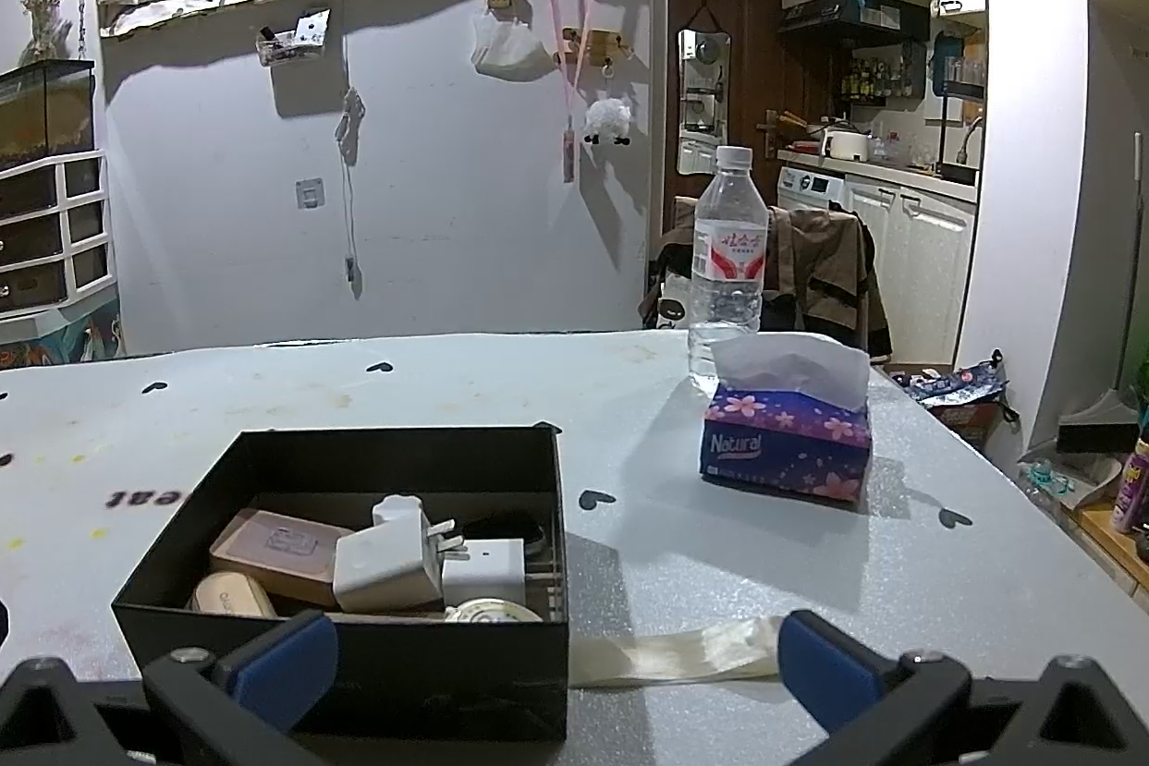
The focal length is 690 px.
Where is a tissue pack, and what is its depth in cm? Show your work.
Position in the image: (787, 441)
Edges: (778, 489), (795, 392)
Apparent span = √((795 - 778)² + (489 - 392)²) = 98 px
Physical span ≈ 6.7 cm
Depth = focal length × physical span / apparent span = 690 × 6.7 / 98 = 47.2 cm
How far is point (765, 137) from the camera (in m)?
3.10
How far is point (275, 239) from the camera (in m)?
1.23
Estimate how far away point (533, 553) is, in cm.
38.7
